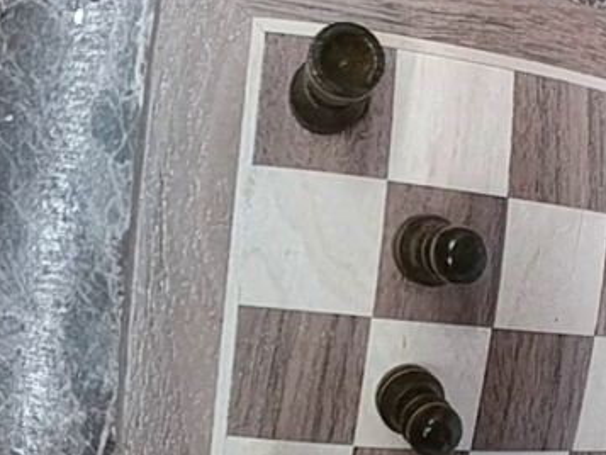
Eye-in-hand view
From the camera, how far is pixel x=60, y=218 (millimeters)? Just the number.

145

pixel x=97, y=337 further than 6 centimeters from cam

yes

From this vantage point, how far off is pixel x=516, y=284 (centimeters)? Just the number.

13.2

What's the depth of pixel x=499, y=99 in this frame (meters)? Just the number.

0.131

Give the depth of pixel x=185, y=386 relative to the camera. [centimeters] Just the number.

12.5

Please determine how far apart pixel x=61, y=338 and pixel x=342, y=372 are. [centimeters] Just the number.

7.6

